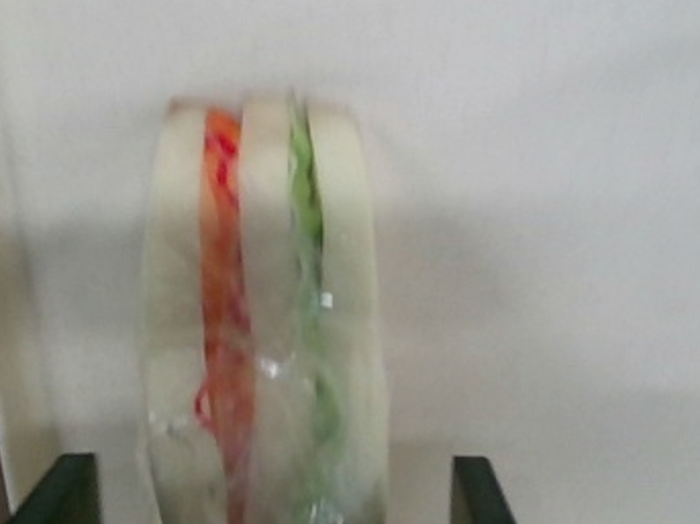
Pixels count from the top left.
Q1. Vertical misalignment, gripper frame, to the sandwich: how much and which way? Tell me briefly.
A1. Jog 30mm up.

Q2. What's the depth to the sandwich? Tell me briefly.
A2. About 161mm.

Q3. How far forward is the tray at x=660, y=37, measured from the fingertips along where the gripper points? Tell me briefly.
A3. Approximately 41mm.

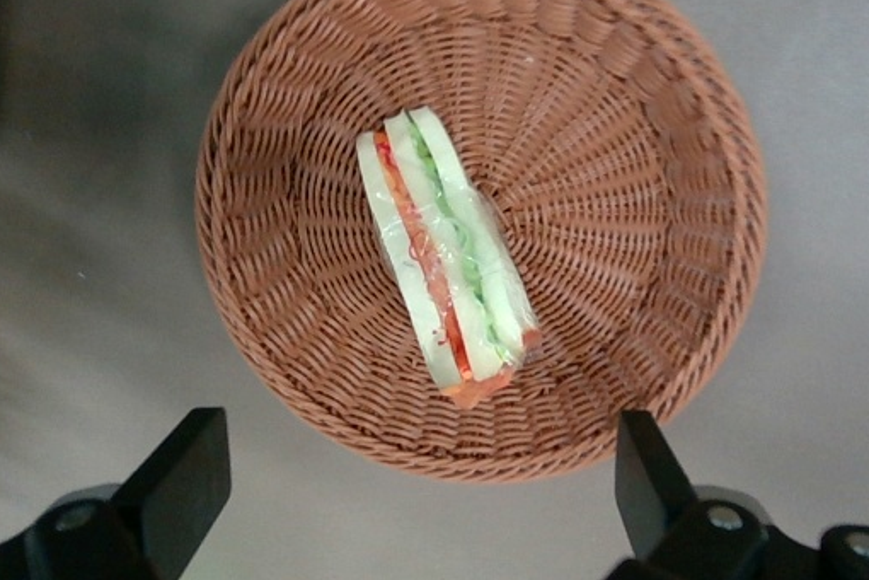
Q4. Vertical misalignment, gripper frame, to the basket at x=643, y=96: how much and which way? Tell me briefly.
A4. Jog 78mm up.

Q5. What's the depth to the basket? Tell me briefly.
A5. About 351mm.

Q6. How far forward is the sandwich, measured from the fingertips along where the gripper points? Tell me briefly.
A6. Approximately 145mm.

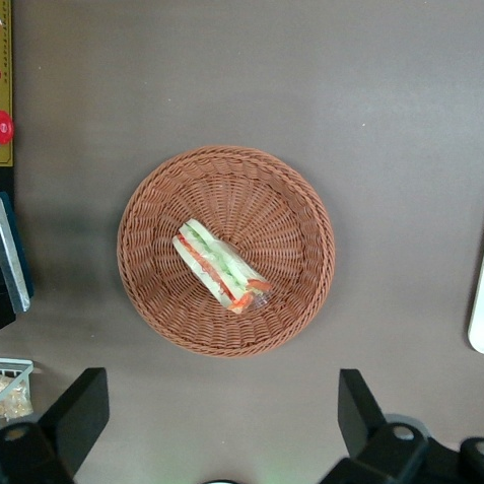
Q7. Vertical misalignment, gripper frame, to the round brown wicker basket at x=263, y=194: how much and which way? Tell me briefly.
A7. Jog 63mm up.

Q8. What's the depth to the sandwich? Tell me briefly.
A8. About 491mm.

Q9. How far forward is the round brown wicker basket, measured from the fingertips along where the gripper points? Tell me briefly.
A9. Approximately 400mm.

